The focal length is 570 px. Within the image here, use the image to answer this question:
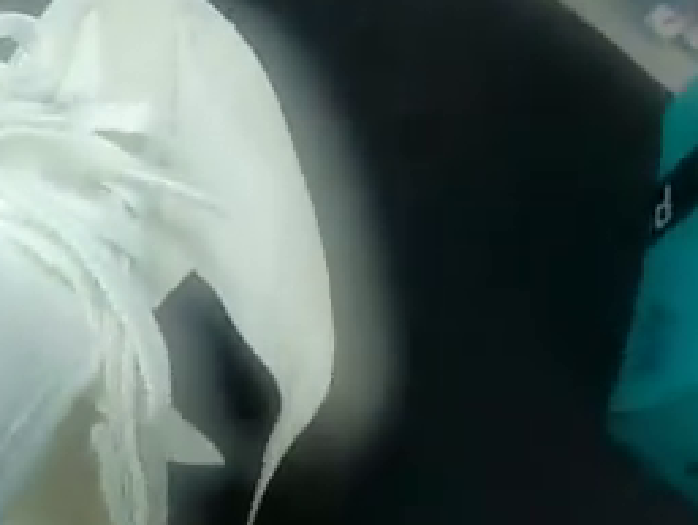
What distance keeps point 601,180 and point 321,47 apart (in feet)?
0.65

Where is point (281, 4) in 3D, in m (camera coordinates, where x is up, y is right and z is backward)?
(0.164, -0.033, -0.340)

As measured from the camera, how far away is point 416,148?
321 mm

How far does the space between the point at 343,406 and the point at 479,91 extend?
0.22 meters

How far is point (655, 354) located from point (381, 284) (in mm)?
158

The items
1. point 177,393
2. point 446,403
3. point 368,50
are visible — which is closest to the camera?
point 177,393

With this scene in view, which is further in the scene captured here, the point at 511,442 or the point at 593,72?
the point at 593,72

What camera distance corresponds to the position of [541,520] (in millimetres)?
264

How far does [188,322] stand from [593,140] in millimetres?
300

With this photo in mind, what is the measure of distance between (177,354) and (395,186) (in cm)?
14.4

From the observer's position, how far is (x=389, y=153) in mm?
314

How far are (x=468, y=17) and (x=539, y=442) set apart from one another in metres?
0.28

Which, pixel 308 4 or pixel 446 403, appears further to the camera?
pixel 308 4

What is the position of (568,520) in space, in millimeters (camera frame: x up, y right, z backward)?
(-126, 126, -268)

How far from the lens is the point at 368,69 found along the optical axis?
336 millimetres

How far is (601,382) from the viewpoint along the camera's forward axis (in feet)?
0.99

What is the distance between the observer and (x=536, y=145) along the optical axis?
1.155 feet

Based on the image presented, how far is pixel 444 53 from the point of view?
361mm

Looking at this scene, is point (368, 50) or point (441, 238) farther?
point (368, 50)

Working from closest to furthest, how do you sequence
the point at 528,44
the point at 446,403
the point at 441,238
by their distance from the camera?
1. the point at 446,403
2. the point at 441,238
3. the point at 528,44

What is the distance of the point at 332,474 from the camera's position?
24.2 centimetres

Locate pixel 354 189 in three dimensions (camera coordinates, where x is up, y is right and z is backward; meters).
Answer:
(0.038, 0.004, -0.299)

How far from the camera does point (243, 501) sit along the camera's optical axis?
0.744ft
